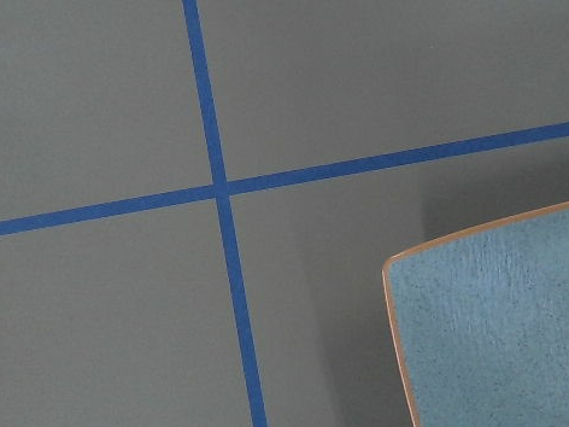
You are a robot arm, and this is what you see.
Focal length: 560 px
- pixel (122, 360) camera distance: 16 inches.
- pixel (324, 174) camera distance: 16 inches.
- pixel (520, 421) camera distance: 14 inches.
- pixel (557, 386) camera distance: 14 inches.
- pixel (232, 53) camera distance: 16 inches.
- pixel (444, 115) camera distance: 16 inches.
